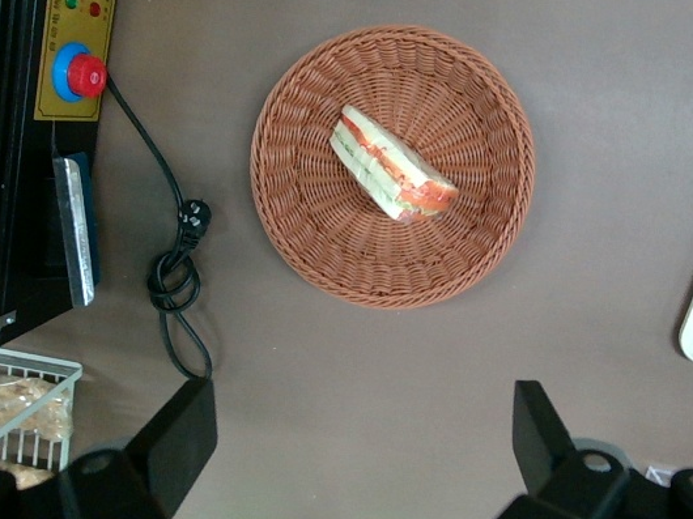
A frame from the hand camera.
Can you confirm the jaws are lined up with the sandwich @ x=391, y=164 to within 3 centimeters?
Nope
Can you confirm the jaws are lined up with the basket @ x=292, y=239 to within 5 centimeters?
Nope
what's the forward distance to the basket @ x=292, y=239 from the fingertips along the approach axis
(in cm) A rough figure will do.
Around 39 centimeters to go.
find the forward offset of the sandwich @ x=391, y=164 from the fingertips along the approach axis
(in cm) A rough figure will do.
It's 32 centimeters.
